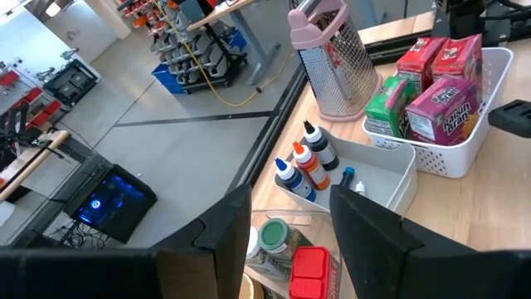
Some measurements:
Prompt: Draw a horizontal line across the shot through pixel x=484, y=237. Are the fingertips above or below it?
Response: above

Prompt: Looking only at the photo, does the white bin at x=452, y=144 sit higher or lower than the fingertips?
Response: higher

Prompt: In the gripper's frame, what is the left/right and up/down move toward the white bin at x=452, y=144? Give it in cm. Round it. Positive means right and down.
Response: (24, 6)

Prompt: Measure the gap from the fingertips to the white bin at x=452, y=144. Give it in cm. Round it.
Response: 35

